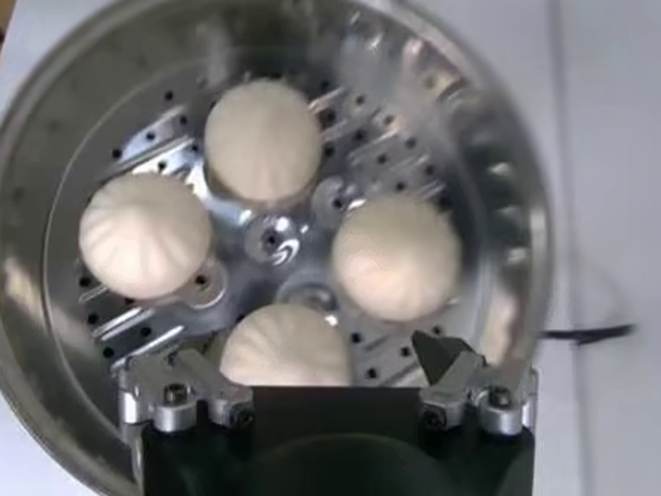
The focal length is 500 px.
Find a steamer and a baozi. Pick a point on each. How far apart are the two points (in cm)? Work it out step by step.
Steamer: pixel (39, 173), depth ≈ 28.9 cm
Baozi: pixel (285, 340), depth ≈ 26.9 cm
Gap in the image plane ≈ 17.2 cm
Depth gap = 28.9 − 26.9 = 2.0 cm
Distance = √(gap in the image plane² + depth gap²) = √(17.2² + 2.0²) = 17.3 cm
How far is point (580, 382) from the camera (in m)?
0.448
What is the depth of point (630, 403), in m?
0.444
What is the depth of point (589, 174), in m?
0.503
